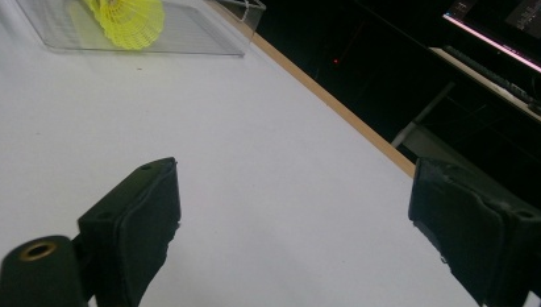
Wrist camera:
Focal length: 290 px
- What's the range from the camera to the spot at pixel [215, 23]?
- ~34.9 cm.
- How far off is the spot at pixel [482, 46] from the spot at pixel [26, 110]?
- ~161.0 cm.
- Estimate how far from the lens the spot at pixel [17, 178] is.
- ~16.7 cm.
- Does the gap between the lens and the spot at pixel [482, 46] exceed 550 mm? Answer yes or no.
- Yes.
